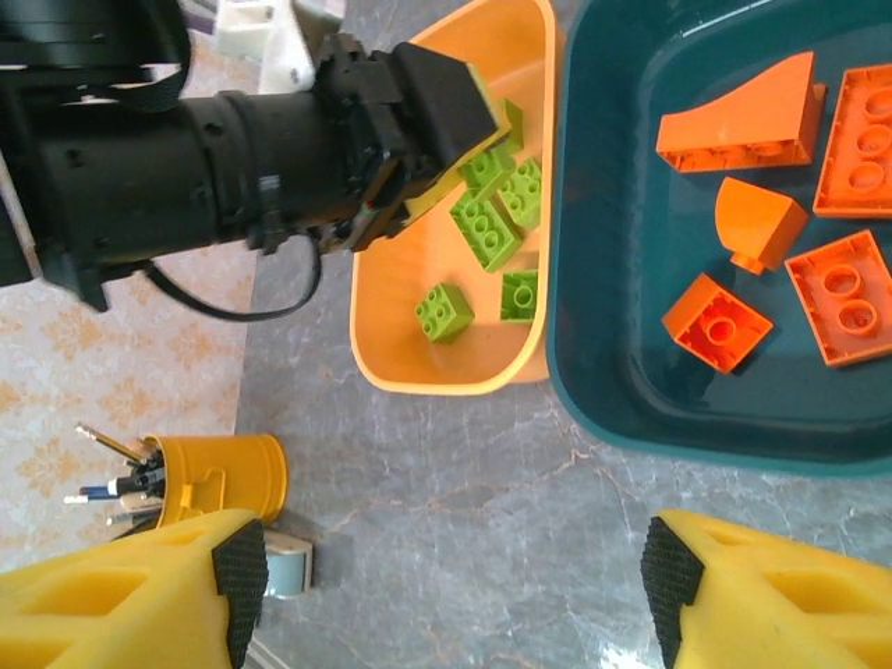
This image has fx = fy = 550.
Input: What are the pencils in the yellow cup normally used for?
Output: They are used for writing or drawing.
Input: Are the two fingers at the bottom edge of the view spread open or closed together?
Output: Spread wide open
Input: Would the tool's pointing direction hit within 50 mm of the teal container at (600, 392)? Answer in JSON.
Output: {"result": false}
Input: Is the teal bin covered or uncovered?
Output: Uncovered
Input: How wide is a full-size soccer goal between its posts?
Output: About 7.3 metres (24 feet)
